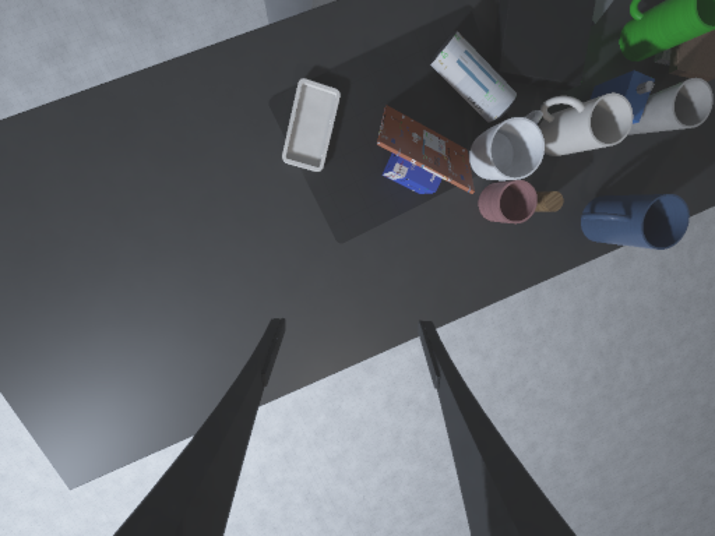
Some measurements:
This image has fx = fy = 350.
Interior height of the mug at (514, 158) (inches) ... 2.6
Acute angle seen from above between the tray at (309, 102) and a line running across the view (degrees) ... 75
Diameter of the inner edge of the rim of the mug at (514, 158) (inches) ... 3.2
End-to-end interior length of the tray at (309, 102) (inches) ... 4.3
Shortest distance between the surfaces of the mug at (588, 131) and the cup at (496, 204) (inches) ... 3.2
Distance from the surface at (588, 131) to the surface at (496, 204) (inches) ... 5.9
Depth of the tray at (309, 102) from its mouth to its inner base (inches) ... 0.4
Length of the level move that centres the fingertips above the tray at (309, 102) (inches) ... 6.6
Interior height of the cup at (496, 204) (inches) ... 2.2
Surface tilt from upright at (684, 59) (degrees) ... 81
